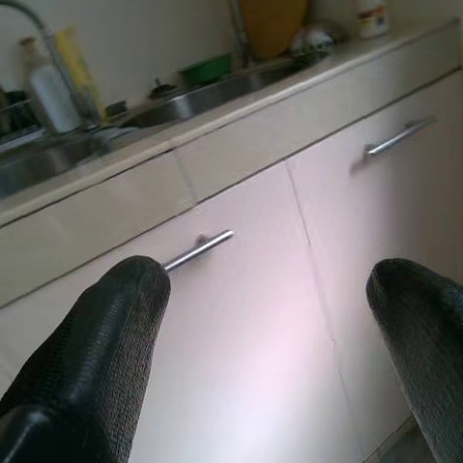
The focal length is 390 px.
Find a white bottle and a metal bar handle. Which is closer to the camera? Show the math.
White bottle: at (48, 90), depth ≈ 79.2 cm
Metal bar handle: at (212, 243), depth ≈ 46.1 cm
Depths: 46.1 < 79.2
Closer to the camera: metal bar handle
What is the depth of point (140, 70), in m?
0.926
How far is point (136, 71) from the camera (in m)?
0.922
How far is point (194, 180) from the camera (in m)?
0.453
